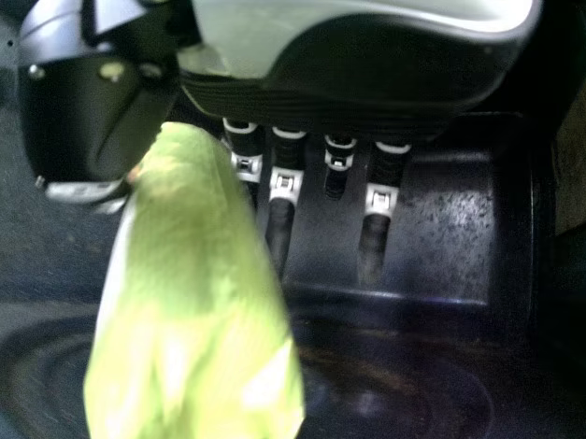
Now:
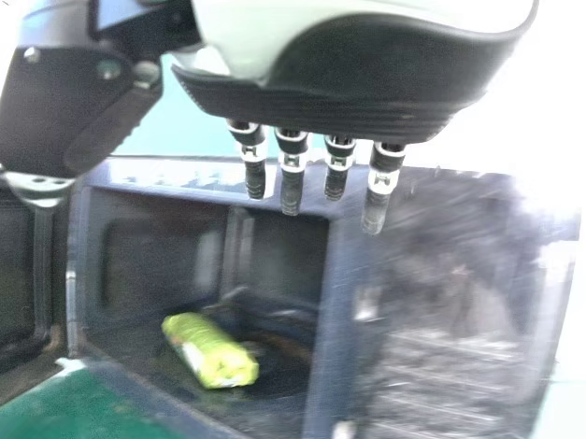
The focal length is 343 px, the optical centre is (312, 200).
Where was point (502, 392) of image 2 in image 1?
out of view
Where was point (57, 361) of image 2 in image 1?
out of view
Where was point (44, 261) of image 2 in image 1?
out of view
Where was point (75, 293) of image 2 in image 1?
out of view
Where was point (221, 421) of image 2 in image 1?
out of view
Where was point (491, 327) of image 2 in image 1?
out of view
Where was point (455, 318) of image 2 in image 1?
out of view
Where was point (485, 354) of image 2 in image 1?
out of view
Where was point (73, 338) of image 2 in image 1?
out of view
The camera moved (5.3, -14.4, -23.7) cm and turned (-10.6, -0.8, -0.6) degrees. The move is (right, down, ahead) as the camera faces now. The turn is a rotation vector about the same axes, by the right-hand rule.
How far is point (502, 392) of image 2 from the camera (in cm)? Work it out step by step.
Match in image 1: out of view, so can't triangulate
Estimated depth ≈ 13.3 cm
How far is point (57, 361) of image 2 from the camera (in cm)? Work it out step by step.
Match in image 1: out of view, so can't triangulate
Estimated depth ≈ 30.5 cm
